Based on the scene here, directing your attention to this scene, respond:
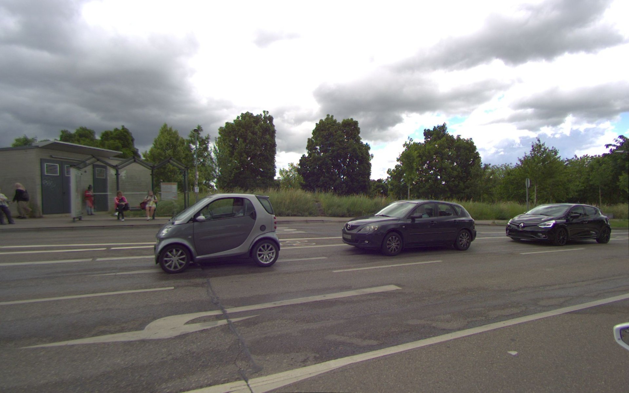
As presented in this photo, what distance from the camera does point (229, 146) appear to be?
3016cm

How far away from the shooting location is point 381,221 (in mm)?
8389

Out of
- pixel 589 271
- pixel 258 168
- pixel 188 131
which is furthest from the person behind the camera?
pixel 258 168

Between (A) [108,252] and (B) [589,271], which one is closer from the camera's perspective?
(B) [589,271]

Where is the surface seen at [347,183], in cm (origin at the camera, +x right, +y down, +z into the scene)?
(317, -150, 3309)

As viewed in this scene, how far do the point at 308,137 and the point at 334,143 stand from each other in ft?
11.4

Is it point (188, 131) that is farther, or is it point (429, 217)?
point (188, 131)

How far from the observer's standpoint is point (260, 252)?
6923 millimetres

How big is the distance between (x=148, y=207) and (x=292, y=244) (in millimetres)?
9712

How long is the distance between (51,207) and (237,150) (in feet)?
49.5

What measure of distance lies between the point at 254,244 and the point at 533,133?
105 ft

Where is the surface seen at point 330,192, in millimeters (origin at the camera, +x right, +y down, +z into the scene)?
(1056, -472, 25315)

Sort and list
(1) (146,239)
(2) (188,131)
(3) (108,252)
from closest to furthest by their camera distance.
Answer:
(3) (108,252), (1) (146,239), (2) (188,131)

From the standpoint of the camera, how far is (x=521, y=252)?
8.59m

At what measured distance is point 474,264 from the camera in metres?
7.01

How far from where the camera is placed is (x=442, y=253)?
27.0 ft

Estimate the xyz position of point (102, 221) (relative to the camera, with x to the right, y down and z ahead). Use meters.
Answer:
(-8.51, 0.88, 12.82)

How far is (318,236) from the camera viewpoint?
10.7 metres

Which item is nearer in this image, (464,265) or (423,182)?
(464,265)

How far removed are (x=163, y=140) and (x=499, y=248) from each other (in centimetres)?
3321

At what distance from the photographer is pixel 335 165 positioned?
33.1 metres

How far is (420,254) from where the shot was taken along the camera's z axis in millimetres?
8045

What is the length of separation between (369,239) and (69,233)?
9840 millimetres
